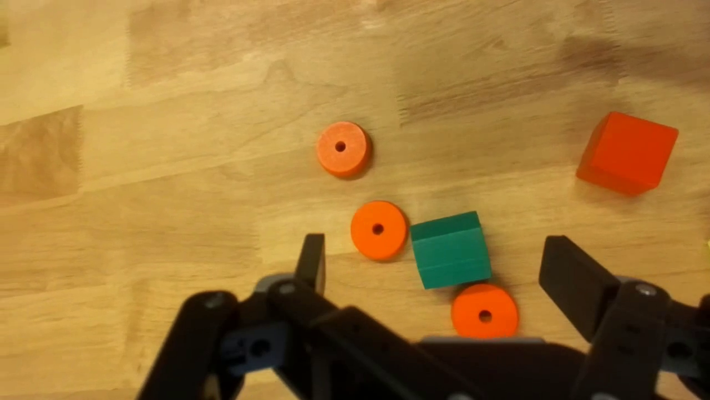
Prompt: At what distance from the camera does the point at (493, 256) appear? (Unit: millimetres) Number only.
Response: 245

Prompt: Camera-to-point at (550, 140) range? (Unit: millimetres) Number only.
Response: 246

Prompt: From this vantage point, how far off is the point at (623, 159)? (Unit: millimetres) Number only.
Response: 208

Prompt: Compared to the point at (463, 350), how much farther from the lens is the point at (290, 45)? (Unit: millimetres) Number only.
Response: 207

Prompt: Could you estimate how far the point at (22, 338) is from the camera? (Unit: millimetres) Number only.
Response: 329

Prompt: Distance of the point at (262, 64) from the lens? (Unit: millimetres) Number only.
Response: 305

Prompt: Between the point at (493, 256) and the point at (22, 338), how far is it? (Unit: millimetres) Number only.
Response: 370

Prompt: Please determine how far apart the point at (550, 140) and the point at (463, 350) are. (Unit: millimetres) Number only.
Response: 192

